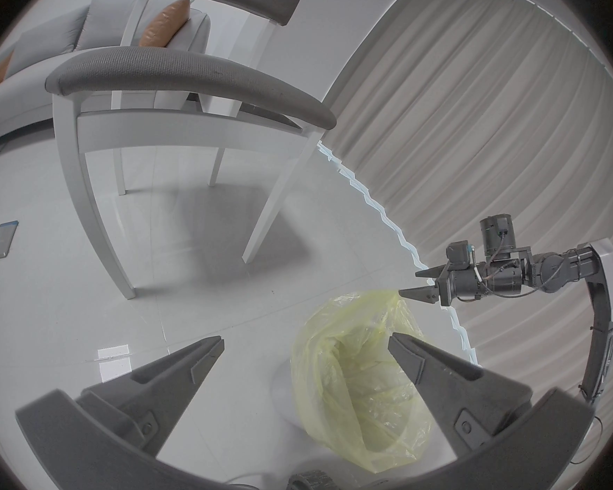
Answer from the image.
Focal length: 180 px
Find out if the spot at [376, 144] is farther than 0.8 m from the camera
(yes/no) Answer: yes
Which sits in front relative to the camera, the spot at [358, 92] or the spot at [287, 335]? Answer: spot at [287, 335]
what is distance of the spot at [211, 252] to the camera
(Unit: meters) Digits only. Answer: 0.491
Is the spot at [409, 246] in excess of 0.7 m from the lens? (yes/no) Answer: yes
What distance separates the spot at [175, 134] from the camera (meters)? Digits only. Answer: 0.154
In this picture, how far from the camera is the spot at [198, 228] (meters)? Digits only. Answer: 0.515
